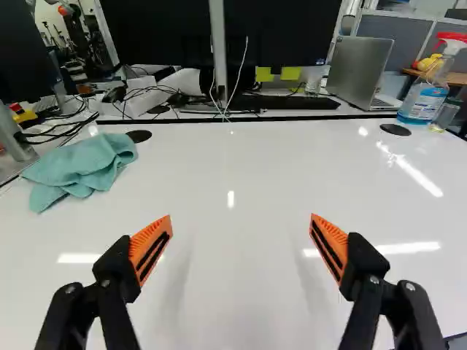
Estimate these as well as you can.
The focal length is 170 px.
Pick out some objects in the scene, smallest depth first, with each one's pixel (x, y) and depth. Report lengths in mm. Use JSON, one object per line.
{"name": "teal cloth", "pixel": [82, 168], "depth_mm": 334}
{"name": "clear spray bottle", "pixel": [426, 95], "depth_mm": 546}
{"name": "black computer monitor", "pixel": [170, 32], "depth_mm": 576}
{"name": "black computer monitor", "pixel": [287, 33], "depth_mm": 595}
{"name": "silver laptop", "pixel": [357, 66], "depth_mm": 672}
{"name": "black keyboard", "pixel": [241, 102], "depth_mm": 686}
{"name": "yellow sticky note", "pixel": [263, 74], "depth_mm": 709}
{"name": "black keyboard", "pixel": [376, 102], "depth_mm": 713}
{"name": "yellow sticky note", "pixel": [287, 73], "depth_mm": 720}

